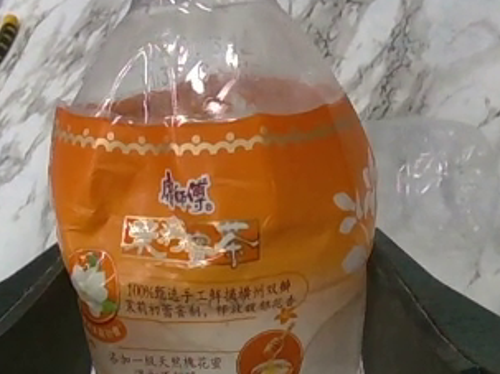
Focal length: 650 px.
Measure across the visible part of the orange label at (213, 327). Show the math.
True size ≈ 5.0 cm
Edge pixels: (87, 331), (359, 323)
Size in the image = sqrt((359 - 87)^2 + (331 - 323)^2) = 272 px
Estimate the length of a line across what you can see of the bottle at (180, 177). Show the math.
True size ≈ 5.8 cm
Edge pixels: (51, 177), (375, 177)
Size in the image = 375 - 51 = 324 px
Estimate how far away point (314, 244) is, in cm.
10.6
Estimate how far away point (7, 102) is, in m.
0.58
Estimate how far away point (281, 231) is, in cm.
10.3
